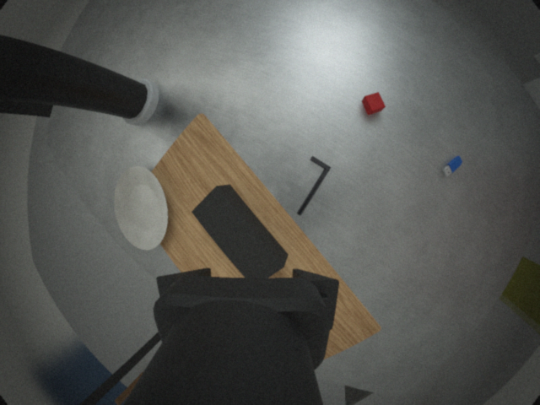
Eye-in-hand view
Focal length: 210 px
Tell me the distance from the viewpoint to the USB stick @ (x=452, y=165). [centimeters] Digits only. 21.0
Has the block @ (x=240, y=233) got more than 14 centimeters of space between it and the camera? Yes.
distance from the block @ (x=240, y=233) to the hex key @ (x=316, y=184) (centimeters)? Digits only. 11.5
Tell me how far into the scene pixel (x=163, y=149) sits, measured from the camera. [centimeters] Digits only. 30.9
Which of the two, the hex key @ (x=316, y=184) or the plate @ (x=141, y=207), is further from the camera? plate
How far away does pixel (x=395, y=170) sit from the point where this was shot (centimeters)? Digits only. 23.9
Quick one: depth of pixel (x=403, y=107) (centimeters)? Digits only. 22.4
How far does the camera sit from pixel (x=112, y=298) (centimeters)? Digits only. 146.2
